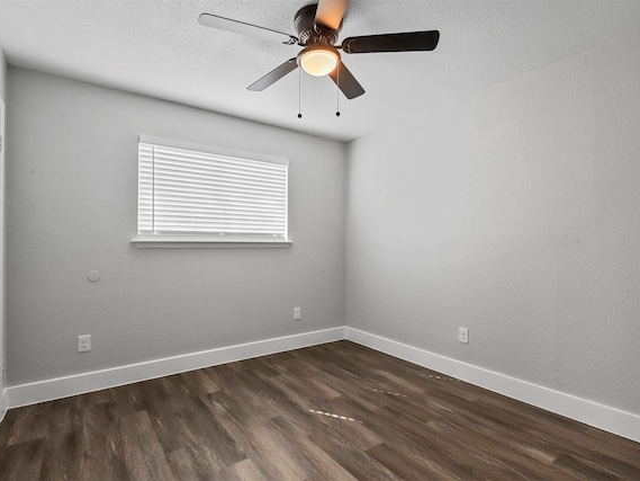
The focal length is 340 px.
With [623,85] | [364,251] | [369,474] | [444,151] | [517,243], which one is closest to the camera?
[369,474]

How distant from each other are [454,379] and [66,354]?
10.1 ft

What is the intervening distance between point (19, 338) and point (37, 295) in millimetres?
306

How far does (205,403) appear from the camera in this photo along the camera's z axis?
2.39 meters

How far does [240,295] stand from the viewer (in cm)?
331

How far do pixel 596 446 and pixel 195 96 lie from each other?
362cm

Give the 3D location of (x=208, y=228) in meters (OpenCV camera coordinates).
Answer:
(-1.04, -0.12, 3.14)

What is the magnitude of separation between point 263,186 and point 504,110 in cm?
220

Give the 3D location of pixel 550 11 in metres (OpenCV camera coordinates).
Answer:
(1.23, -1.22, 1.88)

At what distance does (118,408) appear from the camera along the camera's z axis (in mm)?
2285

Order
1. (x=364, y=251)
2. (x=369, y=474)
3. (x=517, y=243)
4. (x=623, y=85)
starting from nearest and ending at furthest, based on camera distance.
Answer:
(x=369, y=474) → (x=623, y=85) → (x=517, y=243) → (x=364, y=251)

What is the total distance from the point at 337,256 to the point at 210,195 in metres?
1.64

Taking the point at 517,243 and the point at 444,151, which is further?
the point at 444,151

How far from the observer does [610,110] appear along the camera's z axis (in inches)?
85.1

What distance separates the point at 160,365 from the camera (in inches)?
112

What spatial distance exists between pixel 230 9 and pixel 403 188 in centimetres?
222

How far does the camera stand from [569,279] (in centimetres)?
232

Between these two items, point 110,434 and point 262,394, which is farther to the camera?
point 262,394

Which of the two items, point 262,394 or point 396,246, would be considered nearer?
point 262,394

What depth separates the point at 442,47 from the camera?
2179 mm

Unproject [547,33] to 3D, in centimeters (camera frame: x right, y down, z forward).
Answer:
(133, -122, 206)

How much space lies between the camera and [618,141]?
2.13 metres

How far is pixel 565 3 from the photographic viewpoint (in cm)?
183
